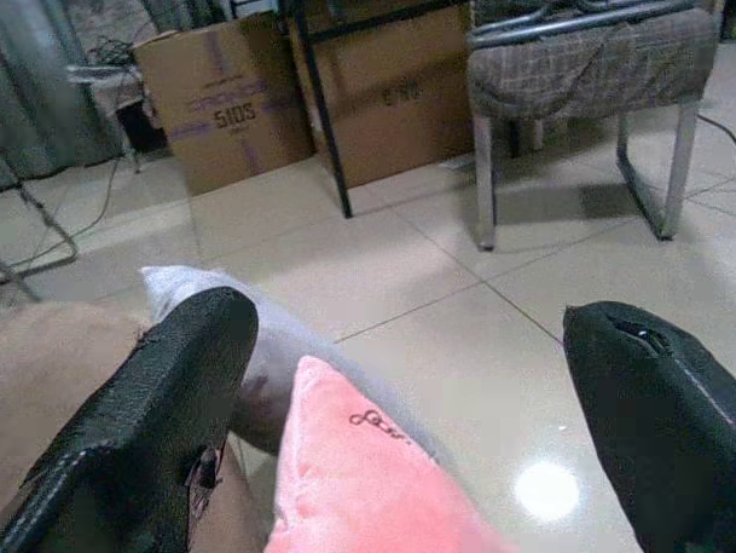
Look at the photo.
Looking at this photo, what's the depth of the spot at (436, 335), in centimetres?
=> 90.3
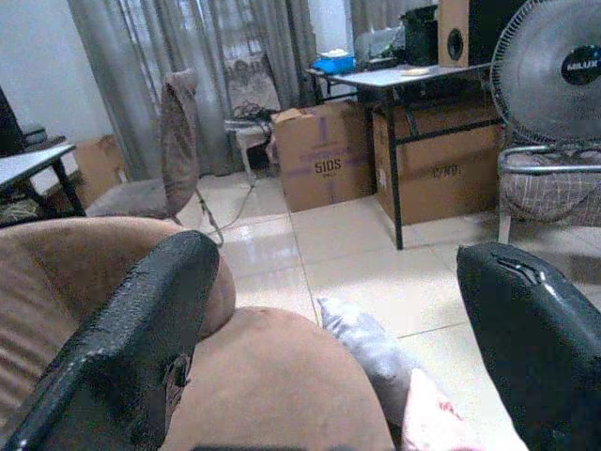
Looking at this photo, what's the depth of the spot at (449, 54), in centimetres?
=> 147.5
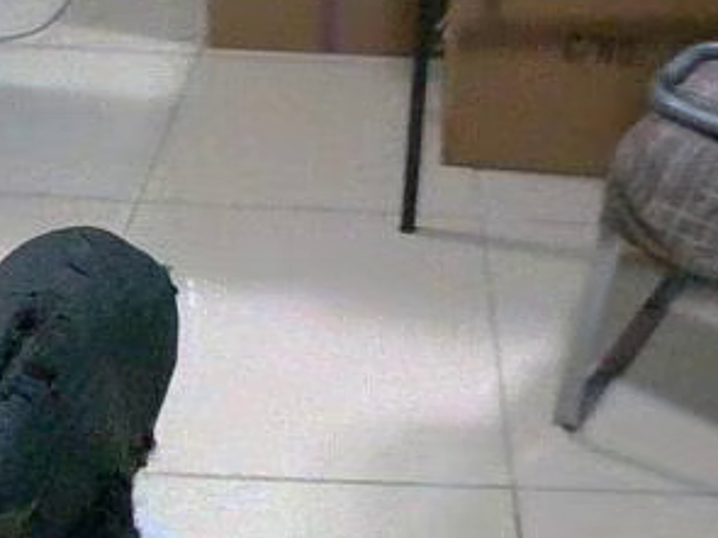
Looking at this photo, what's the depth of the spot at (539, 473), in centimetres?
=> 114.7
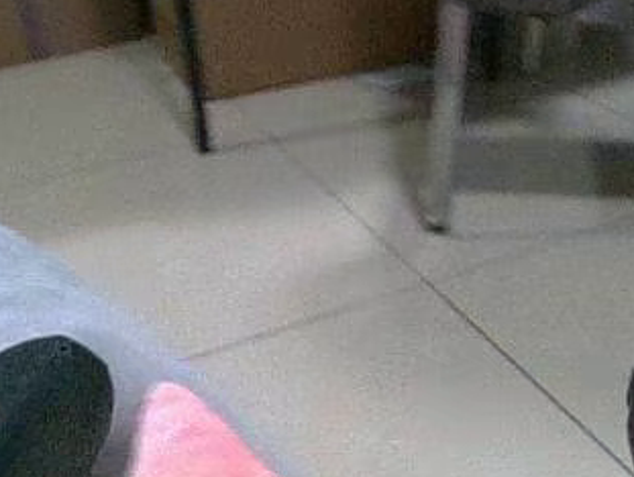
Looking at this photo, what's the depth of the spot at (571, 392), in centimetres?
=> 85.5
